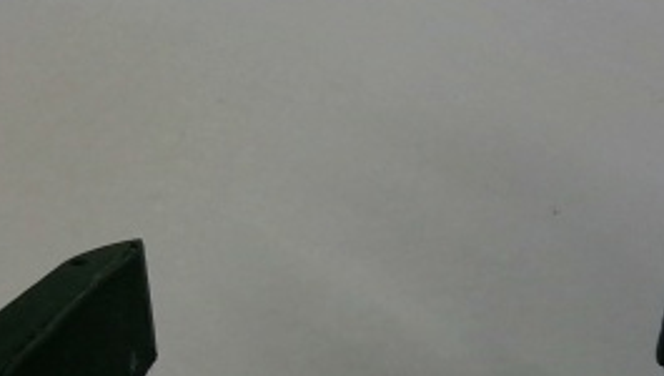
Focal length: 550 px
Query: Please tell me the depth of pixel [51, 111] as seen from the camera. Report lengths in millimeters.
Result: 194 millimeters.
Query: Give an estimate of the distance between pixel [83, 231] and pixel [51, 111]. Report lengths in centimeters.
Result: 5.7 centimeters.
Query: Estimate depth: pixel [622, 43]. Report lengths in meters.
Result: 0.196 meters.
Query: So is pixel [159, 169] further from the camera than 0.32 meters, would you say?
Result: No.
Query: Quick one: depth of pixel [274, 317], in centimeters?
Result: 13.9 centimeters.
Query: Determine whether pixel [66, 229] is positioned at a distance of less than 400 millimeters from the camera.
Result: Yes.
